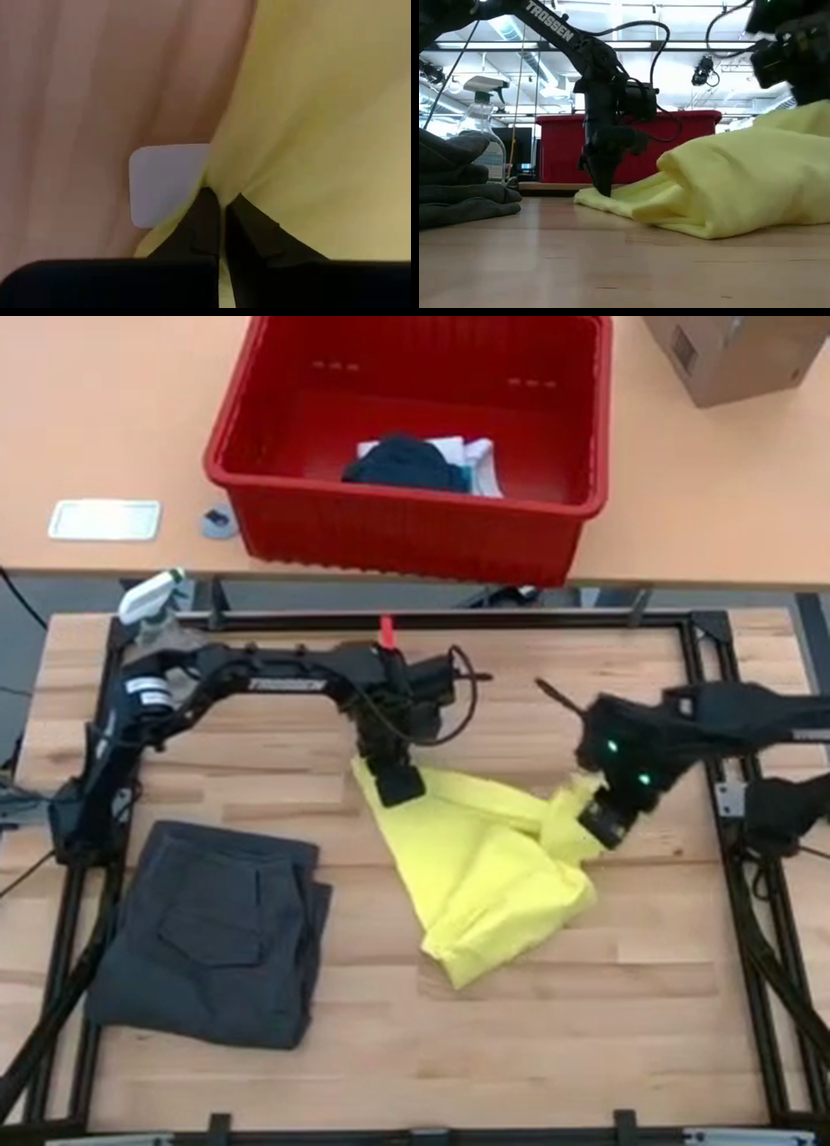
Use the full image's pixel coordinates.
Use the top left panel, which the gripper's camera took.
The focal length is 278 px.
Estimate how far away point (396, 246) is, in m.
0.137
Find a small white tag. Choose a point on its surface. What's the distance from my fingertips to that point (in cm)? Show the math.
Where the fingertips would meet: pixel (229, 205), depth ≈ 11.0 cm
Small white tag: pixel (165, 181), depth ≈ 10.3 cm
Forward = object depth − fingertip depth = 10.3 − 11.0 = -0.7 cm
Right of the fingertips ≈ -2.4 cm
Down from the fingertips ≈ -1.0 cm
Straight-line distance = √(forward² + right² + down²) = √((-0.7)² + (-2.4)² + (-1.0)²) = 2.7 cm
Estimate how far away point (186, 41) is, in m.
0.091
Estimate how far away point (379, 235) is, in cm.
13.3
